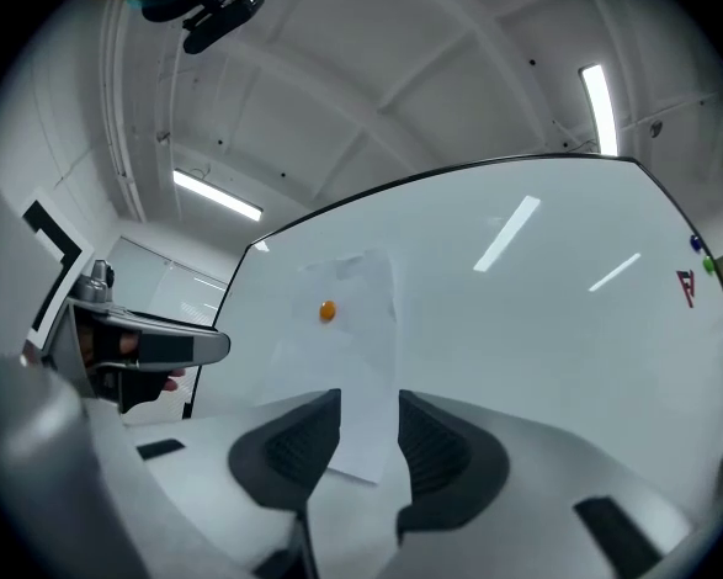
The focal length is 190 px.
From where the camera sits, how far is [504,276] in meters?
0.191

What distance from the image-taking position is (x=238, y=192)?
2.628m

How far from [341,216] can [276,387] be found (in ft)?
1.246

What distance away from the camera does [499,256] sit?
206 mm

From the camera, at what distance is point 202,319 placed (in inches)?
90.79

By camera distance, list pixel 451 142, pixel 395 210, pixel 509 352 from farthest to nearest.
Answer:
pixel 451 142, pixel 395 210, pixel 509 352

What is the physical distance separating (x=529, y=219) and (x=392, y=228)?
0.720 feet

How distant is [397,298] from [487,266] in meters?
0.124

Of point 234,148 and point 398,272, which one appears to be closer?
point 398,272

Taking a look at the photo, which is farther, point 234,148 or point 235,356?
point 234,148

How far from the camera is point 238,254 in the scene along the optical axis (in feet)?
9.877

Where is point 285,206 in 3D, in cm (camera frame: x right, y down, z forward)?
(-123.8, -135.6, 278.3)

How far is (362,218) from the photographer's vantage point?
1.243 feet

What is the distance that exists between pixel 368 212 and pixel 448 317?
0.915 ft

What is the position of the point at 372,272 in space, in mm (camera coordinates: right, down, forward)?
(17, -26, 289)

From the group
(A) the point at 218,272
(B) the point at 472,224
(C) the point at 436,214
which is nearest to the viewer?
(B) the point at 472,224

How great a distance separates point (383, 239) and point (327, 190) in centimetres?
290.9

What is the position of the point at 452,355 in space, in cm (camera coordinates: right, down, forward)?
(9.8, 7.0, 18.0)

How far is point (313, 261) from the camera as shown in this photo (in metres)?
0.383

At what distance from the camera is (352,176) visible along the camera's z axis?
2.516m

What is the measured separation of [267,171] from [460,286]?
3314 millimetres

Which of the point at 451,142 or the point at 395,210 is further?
the point at 451,142

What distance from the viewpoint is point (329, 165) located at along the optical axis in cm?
238.1
